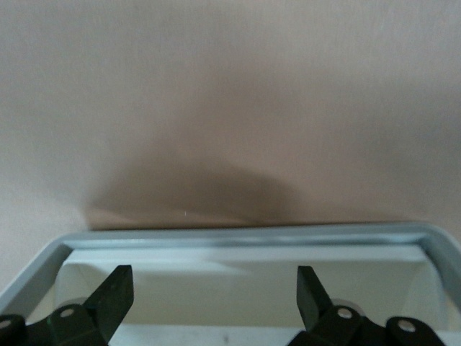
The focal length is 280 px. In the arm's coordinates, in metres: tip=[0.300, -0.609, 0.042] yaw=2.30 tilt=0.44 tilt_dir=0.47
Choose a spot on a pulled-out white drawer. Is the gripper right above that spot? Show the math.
Pulled-out white drawer: at (244, 237)
Where the gripper would land: (215, 281)
Error right in the picture ≈ 0.015 m
Error up in the picture ≈ 0.002 m
Picture right, in the arm's axes = (cos(yaw), sin(yaw)) = (cos(2.30), sin(2.30)) = (-0.666, 0.746)
Picture up, in the arm's axes = (-sin(yaw), cos(yaw)) = (-0.746, -0.666)
Move = error right × picture right + error up × picture up = 0.015 × (-0.666, 0.746) + 0.002 × (-0.746, -0.666) = (-0.011, 0.010) m
New position = tip + move = (0.300, -0.609) + (-0.011, 0.010) = (0.289, -0.599) m
Length of the move = √((-0.011)² + 0.010²) = 0.015 m
Lined up (within 0.02 m)? 0.015 < 0.02, so yes
